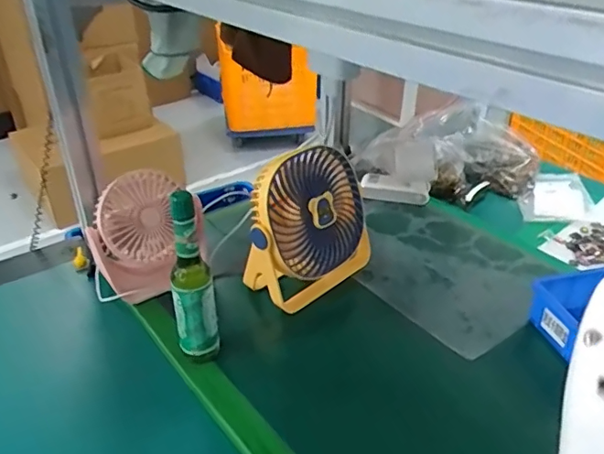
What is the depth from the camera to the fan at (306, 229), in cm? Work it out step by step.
Opposite edges: (298, 148), (298, 311)
True size across the view ≈ 19.6 cm
Apparent size = 311 − 148 = 163 px
Focal length ≈ 530 px
Distance from the camera = focal length × true size ÷ apparent size = 530 × 19.6 ÷ 163 = 63.7 cm
